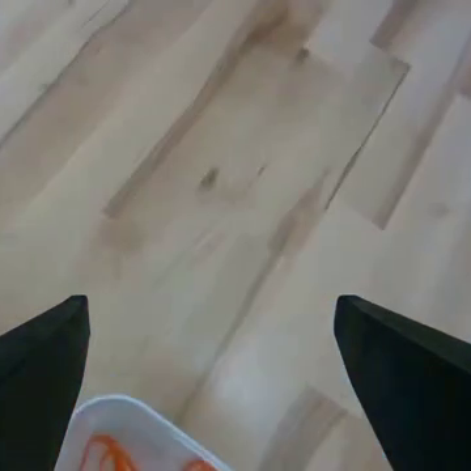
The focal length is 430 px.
Operator: By how much, and which way, is the white basket at (139, 432) off to the side of the gripper?
Robot: 3.3 cm to the left
Operator: What's the approach-axis offset to the white basket at (139, 432) from the fingertips?
Robot: 10.2 cm
Operator: Determine, in the wrist camera frame, whether the TCP must shift up or down to point straight at the white basket at (139, 432).
Robot: down
